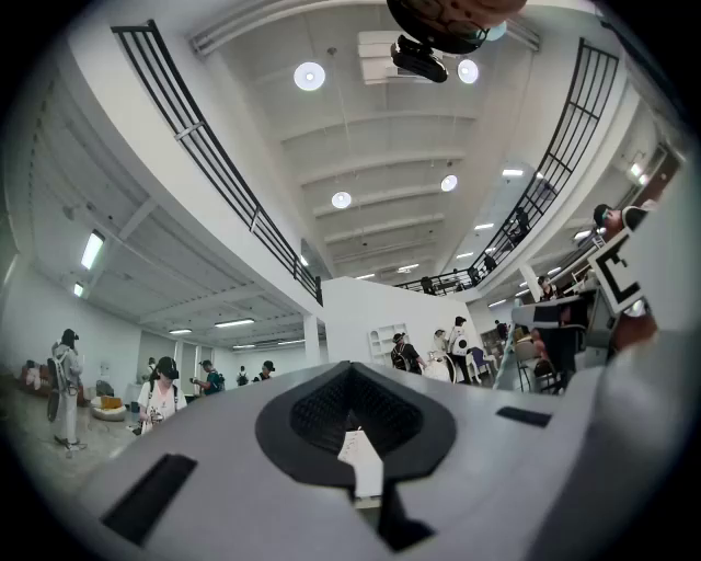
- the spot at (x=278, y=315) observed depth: 4.4 m
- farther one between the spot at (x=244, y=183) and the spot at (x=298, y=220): the spot at (x=298, y=220)
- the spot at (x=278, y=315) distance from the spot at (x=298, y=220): 2.8 m
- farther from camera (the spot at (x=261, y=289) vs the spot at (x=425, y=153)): the spot at (x=425, y=153)
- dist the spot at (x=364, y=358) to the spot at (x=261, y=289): 3.0 m
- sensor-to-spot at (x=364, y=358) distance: 4.1 m
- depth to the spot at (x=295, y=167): 4.5 m
